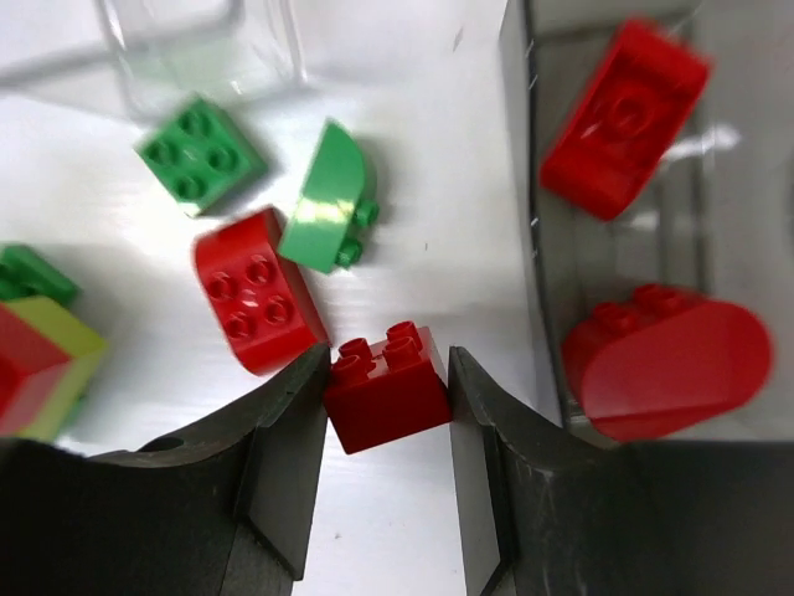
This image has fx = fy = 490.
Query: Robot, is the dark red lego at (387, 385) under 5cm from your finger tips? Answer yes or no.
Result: yes
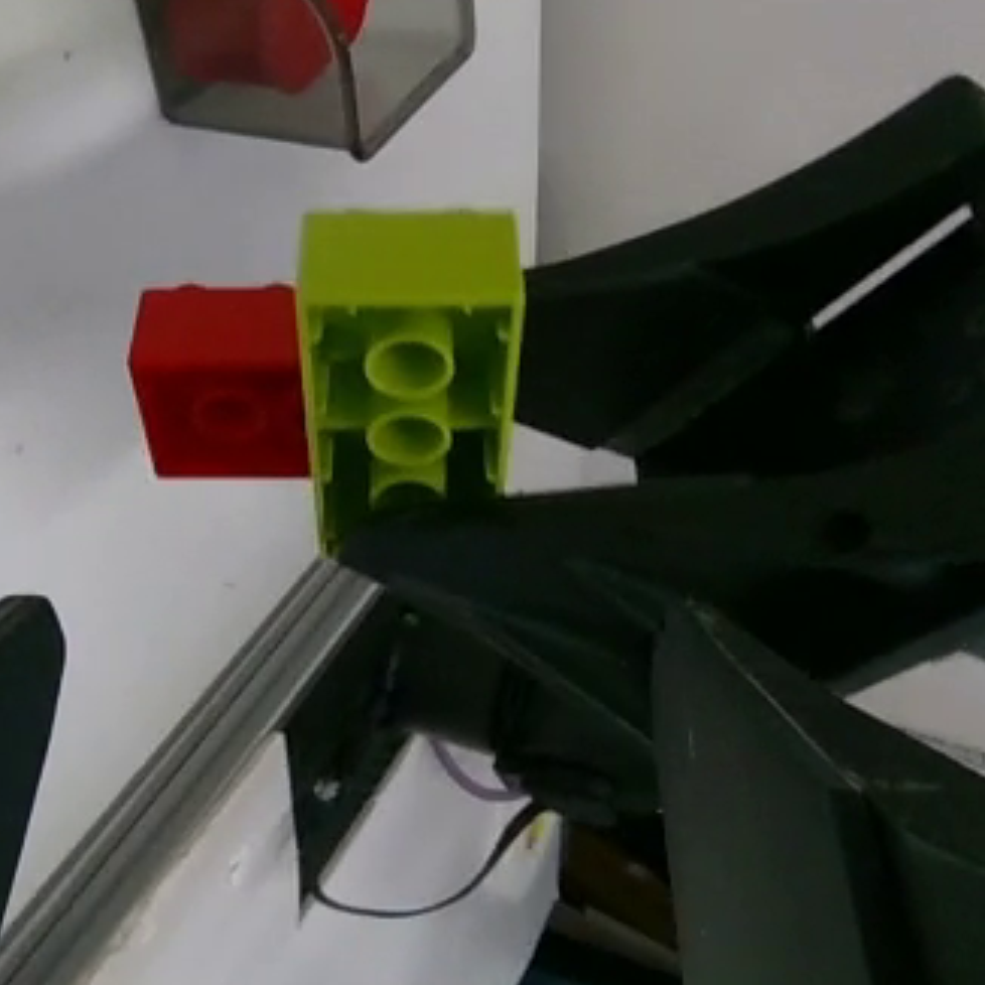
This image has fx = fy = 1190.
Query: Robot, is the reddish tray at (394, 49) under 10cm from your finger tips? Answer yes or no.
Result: no
